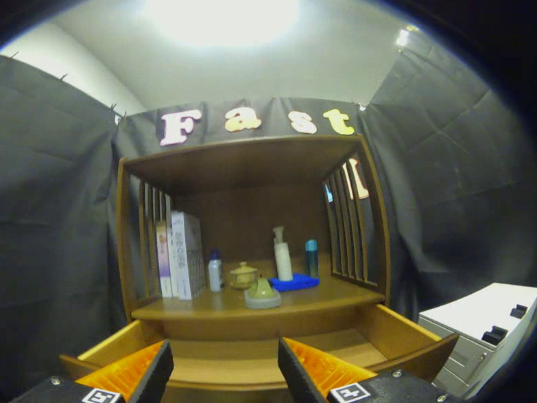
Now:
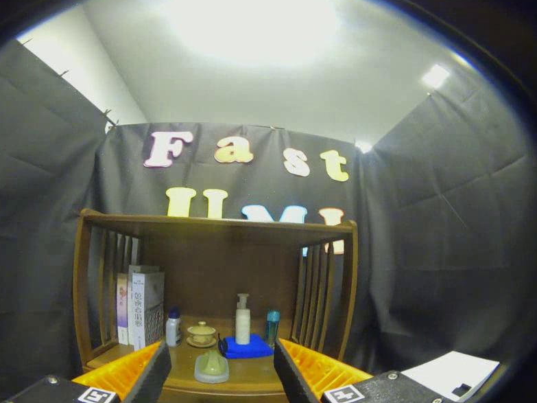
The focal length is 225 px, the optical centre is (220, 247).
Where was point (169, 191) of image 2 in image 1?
hidden
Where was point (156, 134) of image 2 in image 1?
[165, 116]
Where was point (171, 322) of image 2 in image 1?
[212, 264]
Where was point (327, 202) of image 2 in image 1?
hidden
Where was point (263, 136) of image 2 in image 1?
[266, 105]
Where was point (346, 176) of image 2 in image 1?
[352, 130]
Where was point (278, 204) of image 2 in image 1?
hidden
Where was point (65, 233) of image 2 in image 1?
[95, 215]
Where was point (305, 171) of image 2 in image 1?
[312, 129]
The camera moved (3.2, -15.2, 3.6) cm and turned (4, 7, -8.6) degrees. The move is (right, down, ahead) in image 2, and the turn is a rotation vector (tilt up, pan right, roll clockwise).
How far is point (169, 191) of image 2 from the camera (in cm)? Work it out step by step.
In image 1: hidden, so can't triangulate
Depth ≈ 119.2 cm
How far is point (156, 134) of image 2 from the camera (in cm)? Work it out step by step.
In image 1: (165, 116)
Lens distortion: too large to triangulate
Depth ≈ 133.6 cm
